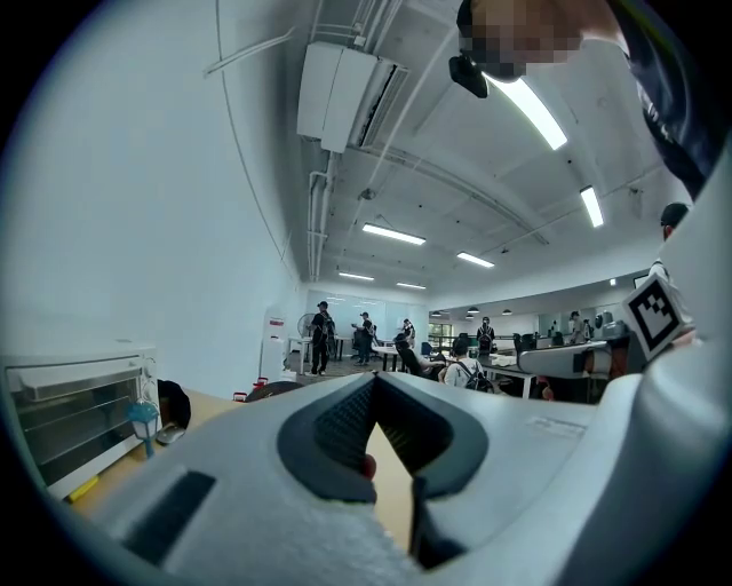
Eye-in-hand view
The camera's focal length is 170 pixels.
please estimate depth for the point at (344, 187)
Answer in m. 3.018 m
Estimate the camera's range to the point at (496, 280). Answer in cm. 467.5 cm
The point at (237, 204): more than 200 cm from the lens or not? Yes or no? no
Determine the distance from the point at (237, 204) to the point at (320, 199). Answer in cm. 138.0 cm
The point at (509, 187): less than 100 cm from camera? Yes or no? no
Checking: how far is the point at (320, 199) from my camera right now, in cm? 218.0 cm
